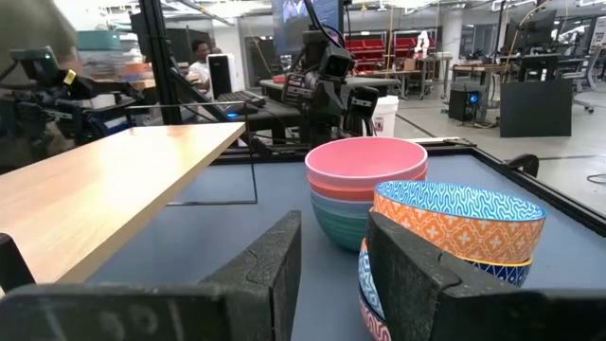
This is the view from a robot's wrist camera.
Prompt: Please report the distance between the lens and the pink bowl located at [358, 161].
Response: 45.3 cm

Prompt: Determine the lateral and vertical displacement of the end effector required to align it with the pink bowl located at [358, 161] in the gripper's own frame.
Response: Right 6.4 cm, down 8.9 cm

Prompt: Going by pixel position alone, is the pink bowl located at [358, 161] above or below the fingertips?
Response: Above

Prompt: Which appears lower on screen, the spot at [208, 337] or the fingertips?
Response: The spot at [208, 337]

